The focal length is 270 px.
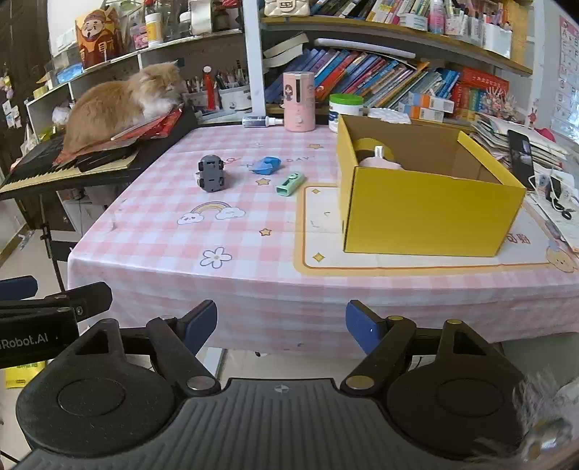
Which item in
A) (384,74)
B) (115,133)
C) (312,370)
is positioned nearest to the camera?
(115,133)

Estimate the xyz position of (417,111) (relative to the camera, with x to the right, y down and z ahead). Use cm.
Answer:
(41.2, -38.5, 66.6)

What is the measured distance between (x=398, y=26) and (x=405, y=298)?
0.706 metres

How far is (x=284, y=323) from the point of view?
33.9 centimetres

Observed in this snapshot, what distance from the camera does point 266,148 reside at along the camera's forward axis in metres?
0.583

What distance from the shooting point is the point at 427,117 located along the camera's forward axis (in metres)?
0.669

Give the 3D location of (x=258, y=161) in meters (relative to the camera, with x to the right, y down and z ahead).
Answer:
(-0.038, -0.146, 0.488)

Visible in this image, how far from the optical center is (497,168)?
0.278 metres

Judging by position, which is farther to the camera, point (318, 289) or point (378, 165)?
point (378, 165)

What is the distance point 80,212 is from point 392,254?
143.8 cm

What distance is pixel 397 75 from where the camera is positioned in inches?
25.63

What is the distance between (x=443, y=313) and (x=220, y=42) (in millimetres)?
1074

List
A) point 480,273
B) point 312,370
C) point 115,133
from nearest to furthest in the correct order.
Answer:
point 480,273
point 115,133
point 312,370

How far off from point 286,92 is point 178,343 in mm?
676

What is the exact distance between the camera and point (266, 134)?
25.90 inches

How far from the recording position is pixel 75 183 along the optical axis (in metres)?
0.586

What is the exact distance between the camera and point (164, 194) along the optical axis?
0.453 metres

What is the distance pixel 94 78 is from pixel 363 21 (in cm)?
106.2

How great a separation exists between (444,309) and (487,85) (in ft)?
2.750

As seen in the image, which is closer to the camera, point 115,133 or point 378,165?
point 378,165

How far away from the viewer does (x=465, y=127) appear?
66.2 centimetres

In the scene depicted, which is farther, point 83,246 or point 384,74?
point 384,74

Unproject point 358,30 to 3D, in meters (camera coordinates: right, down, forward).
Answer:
(0.233, -0.618, 0.594)
